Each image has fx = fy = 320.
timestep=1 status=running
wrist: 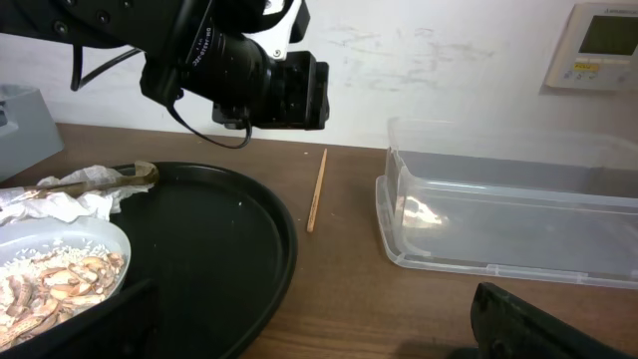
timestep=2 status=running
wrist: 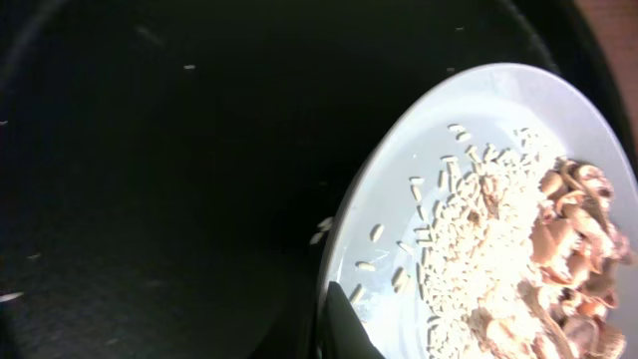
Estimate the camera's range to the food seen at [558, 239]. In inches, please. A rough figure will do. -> 5 inches
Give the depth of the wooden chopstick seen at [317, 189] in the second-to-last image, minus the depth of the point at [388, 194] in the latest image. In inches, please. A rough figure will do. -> 14 inches
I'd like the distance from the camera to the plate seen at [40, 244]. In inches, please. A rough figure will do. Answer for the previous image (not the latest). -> 13 inches
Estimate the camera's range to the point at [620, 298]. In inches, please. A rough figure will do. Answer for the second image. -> 6 inches
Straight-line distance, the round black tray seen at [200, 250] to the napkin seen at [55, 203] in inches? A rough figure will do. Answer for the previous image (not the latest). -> 7 inches
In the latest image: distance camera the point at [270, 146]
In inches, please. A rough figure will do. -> 6 inches
